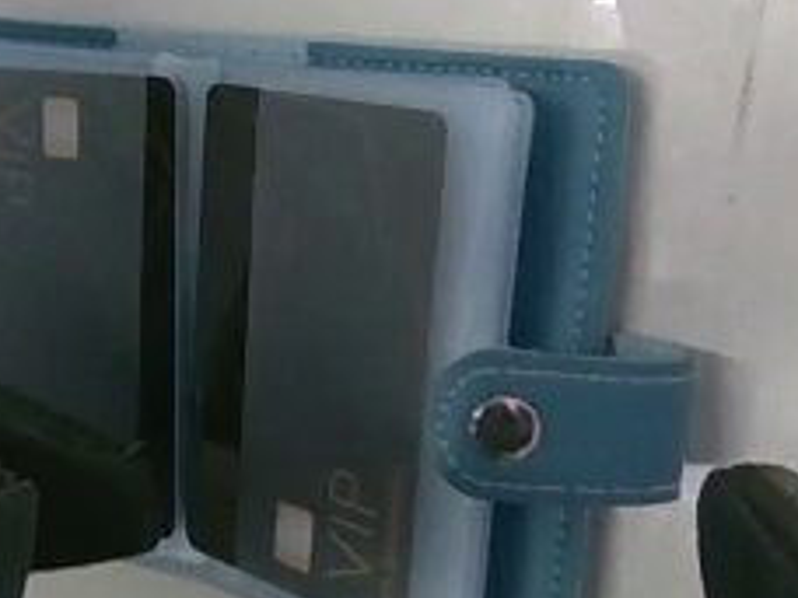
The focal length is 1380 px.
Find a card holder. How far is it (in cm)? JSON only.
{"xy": [551, 417], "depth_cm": 19.5}
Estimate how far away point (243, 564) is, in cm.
24.9
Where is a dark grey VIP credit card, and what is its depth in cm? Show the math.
Position in the image: (316, 215)
Edge pixels: (290, 592), (329, 100)
Apparent size = √((329 - 290)² + (592 - 100)²) = 494 px
Physical size ≈ 8.6 cm
Distance = focal length · physical size / apparent size = 1380 · 8.6 / 494 = 24.0 cm
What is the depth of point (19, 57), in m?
0.259
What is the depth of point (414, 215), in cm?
22.0
